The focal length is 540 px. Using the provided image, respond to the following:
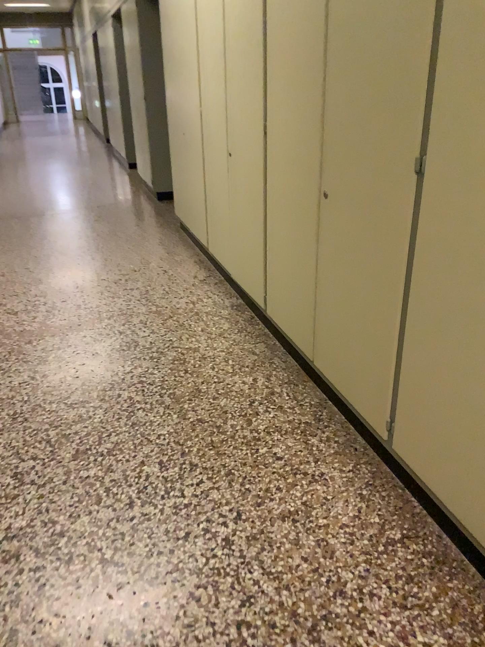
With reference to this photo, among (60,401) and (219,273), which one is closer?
(60,401)

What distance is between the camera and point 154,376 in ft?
9.10

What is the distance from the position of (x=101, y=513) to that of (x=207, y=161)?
8.66 ft

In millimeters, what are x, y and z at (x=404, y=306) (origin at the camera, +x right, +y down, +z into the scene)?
(530, -35, 1745)

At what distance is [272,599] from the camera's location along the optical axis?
5.16ft

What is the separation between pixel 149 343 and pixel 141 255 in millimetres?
1600

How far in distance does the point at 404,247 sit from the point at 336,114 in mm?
644

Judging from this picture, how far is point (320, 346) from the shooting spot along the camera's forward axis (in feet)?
8.02

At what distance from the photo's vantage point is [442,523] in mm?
1744

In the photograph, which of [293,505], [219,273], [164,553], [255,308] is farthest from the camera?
[219,273]

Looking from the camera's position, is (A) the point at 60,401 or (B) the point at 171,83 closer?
(A) the point at 60,401

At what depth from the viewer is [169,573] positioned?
1.67 metres

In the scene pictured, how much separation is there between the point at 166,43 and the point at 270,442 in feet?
12.9

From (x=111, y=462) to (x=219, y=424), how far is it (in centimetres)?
49

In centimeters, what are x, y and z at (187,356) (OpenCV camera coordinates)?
(-30, 22, 296)

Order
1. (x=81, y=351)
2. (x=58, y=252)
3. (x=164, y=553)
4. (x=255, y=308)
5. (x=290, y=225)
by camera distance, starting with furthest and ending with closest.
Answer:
(x=58, y=252), (x=255, y=308), (x=81, y=351), (x=290, y=225), (x=164, y=553)

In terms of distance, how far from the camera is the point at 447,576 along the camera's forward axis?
1.64m

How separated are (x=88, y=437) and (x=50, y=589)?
752 millimetres

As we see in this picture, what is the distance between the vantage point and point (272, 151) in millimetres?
2627

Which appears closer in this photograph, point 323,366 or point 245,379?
point 323,366

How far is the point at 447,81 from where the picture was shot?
4.58 ft

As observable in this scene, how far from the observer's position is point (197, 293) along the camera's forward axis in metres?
3.79

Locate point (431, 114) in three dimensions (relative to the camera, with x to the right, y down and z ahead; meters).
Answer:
(0.52, -0.56, 1.47)
